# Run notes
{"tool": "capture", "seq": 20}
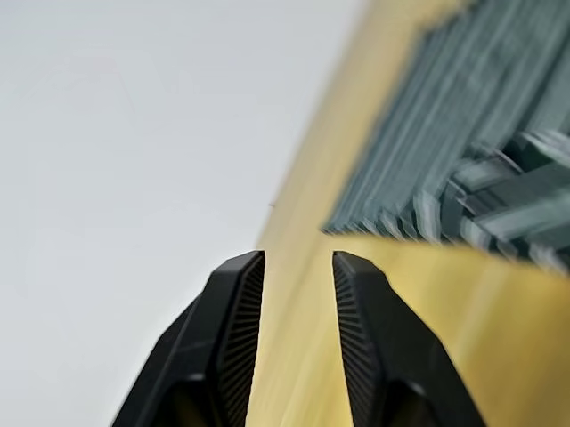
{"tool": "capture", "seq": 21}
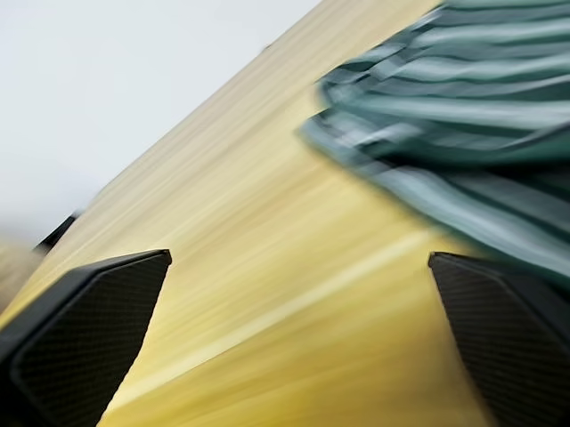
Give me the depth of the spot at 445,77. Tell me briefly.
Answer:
About 18.7 cm from the camera.
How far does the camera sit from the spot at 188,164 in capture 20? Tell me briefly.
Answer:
66.9 cm, roughly.
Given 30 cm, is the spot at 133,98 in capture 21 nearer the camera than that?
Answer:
no
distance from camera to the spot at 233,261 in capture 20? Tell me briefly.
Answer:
8.3 cm from the camera.
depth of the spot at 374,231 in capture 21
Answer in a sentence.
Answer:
It's roughly 14.2 cm from the lens.
